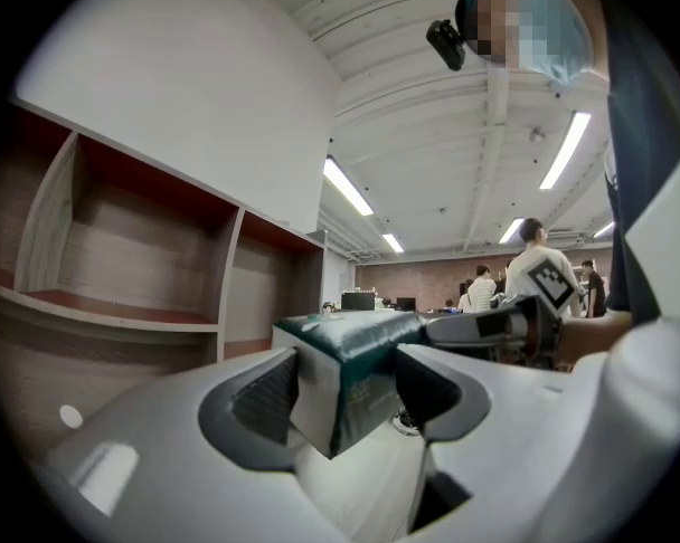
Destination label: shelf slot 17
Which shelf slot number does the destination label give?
The label gives shelf slot 17.
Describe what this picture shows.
A gripper holds a small green and white pack beside a wooden shelf unit, with several people in a large room behind.
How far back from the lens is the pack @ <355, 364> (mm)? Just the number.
90
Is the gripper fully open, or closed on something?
Closed on something
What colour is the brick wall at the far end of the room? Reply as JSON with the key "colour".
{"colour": "brown"}
